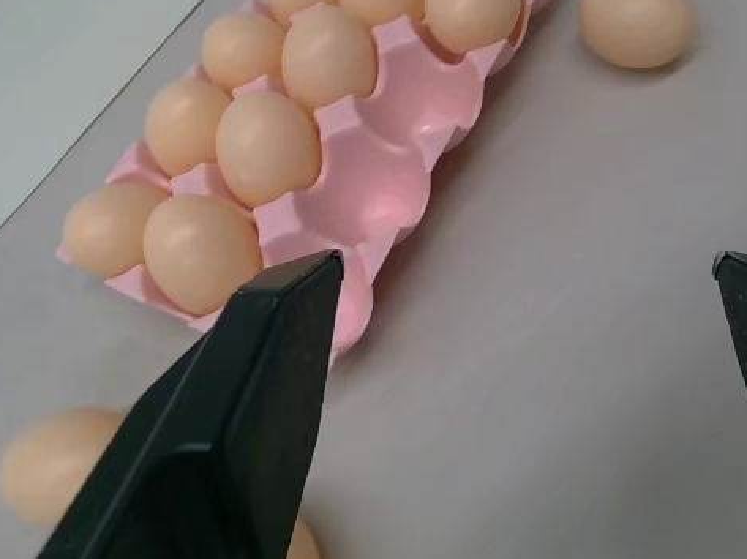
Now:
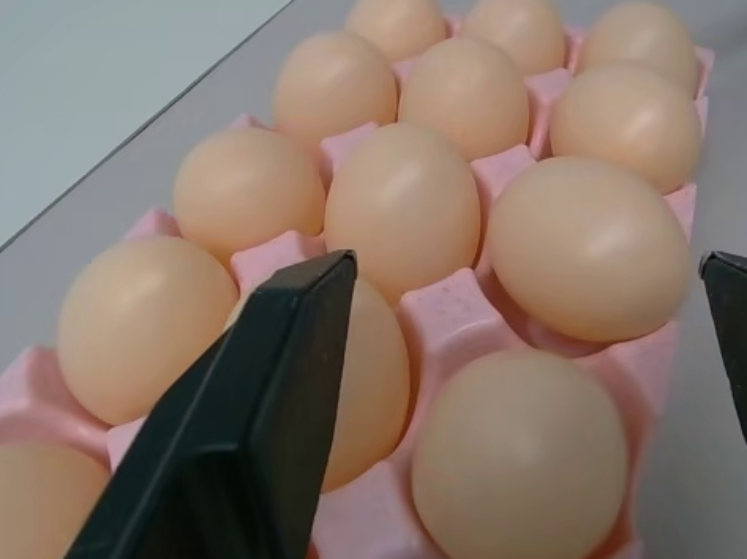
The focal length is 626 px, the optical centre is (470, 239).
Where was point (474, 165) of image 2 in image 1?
[373, 31]
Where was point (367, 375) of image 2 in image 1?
[286, 150]
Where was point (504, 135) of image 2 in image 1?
[396, 9]
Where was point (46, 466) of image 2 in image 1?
[145, 192]
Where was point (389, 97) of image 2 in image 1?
out of view
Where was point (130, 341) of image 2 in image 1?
[178, 135]
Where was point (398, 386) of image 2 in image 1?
[305, 157]
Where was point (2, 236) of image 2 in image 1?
[123, 81]
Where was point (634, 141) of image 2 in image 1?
[457, 13]
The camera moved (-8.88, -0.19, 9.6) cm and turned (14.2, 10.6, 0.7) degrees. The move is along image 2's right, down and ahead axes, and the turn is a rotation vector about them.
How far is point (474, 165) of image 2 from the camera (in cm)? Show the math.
Same point in image 1: (373, 31)
Lens distortion: small
With the camera's turn undone = (373, 31) rotated by (-14.2, -10.6, -0.7) degrees = (255, 190)
Shift in x = 255 − 474 = -219 px
Pixels from centre = 255 − 470 = -215 px
Depth = (focal length × move right − pixels from centre × move ahead) / shift = (626 × (-8.88) − (-215) × 9.6) / (-219) = (-5558.88 − (-2064)) / (-219) = -3494.88 / (-219) = 16.0 cm
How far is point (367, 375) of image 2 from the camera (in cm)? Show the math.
Same point in image 1: (286, 150)
Lens distortion: small
With the camera's turn undone = (286, 150) rotated by (-14.2, -10.6, -0.7) degrees = (152, 309)
Shift in x = 152 − 367 = -215 px
Pixels from centre = 152 − 470 = -318 px
Depth = (focal length × move right − pixels from centre × move ahead) / shift = (626 × (-8.88) − (-318) × 9.6) / (-215) = (-5558.88 − (-3052.8)) / (-215) = -2506.08 / (-215) = 11.7 cm
